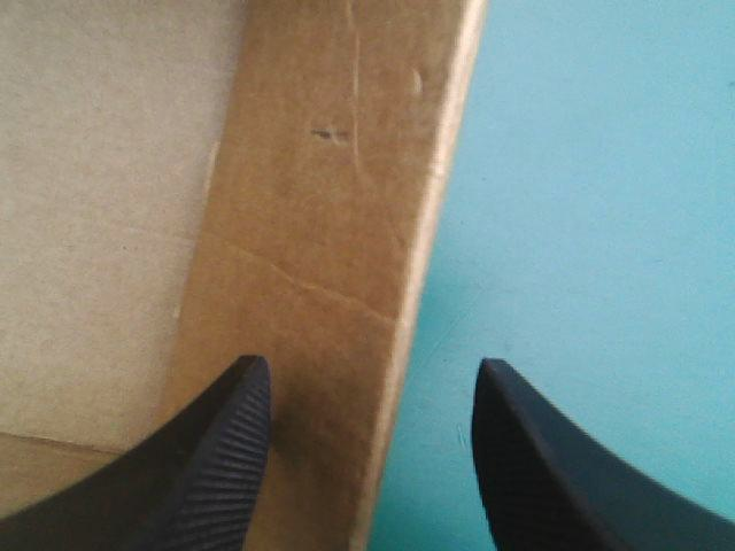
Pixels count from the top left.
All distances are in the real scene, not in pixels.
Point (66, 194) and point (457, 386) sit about 6 inches from each other.
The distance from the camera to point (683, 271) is 8 inches.
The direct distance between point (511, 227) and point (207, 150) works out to 4 inches.
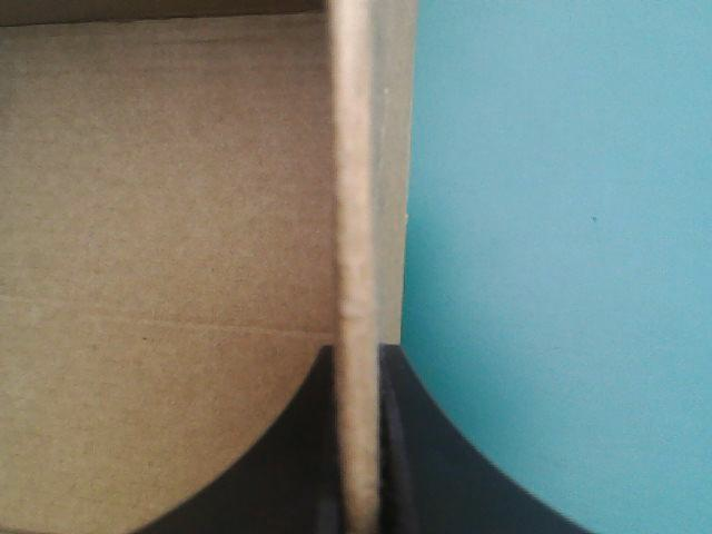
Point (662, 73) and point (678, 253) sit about 4 inches from each other.
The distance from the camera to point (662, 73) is 11 inches.
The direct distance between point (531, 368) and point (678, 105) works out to 6 inches.
